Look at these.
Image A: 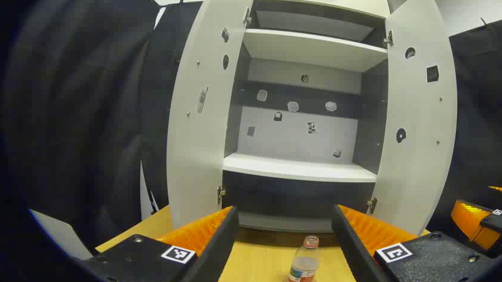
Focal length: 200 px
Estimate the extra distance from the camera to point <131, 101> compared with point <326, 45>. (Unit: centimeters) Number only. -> 34.6
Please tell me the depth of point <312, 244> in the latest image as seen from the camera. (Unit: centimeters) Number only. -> 33.0
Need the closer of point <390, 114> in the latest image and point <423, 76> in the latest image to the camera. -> point <423, 76> in the latest image
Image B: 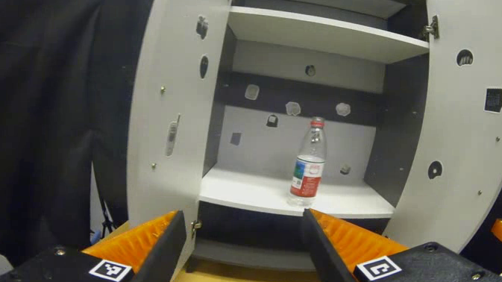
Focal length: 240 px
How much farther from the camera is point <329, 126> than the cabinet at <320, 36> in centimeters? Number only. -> 21.9
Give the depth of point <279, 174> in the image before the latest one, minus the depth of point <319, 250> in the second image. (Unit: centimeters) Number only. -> 41.2
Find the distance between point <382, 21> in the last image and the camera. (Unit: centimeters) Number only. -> 61.3
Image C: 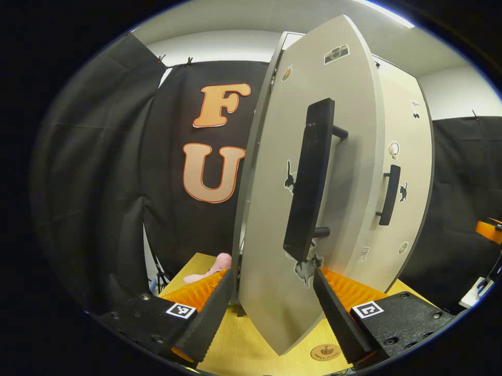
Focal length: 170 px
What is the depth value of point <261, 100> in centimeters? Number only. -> 33.5
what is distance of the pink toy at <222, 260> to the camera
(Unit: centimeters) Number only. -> 45.9
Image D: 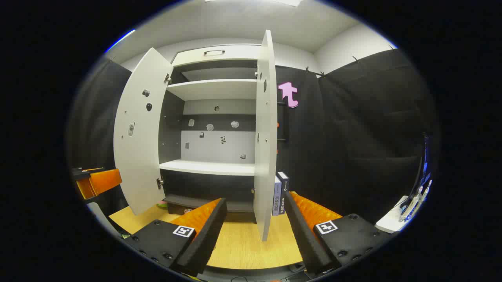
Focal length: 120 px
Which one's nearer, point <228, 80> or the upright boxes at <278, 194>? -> point <228, 80>
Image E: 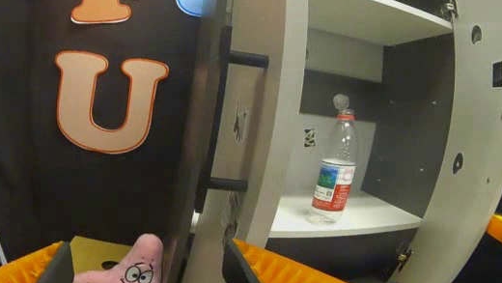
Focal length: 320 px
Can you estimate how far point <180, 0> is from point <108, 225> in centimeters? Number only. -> 78.1
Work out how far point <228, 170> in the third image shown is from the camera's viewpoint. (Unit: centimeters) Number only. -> 76.5
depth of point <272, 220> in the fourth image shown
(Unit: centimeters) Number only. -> 50.1
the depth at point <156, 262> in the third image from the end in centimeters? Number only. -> 76.1
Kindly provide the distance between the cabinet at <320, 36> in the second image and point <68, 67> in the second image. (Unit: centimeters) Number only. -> 89.5
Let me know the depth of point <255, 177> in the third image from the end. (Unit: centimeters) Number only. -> 33.7
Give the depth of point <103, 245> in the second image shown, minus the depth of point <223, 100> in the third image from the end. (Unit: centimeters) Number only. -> -64.0
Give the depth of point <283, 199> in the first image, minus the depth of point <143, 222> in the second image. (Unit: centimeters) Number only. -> 45.4
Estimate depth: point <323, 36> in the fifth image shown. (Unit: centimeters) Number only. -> 75.7
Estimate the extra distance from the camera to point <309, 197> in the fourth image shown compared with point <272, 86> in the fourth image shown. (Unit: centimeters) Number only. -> 71.6
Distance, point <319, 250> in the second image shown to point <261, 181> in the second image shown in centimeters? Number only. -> 57.0
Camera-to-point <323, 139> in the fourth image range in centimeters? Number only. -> 88.5
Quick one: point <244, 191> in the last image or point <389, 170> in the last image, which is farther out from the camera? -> point <389, 170> in the last image
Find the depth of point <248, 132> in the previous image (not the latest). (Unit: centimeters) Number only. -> 76.1
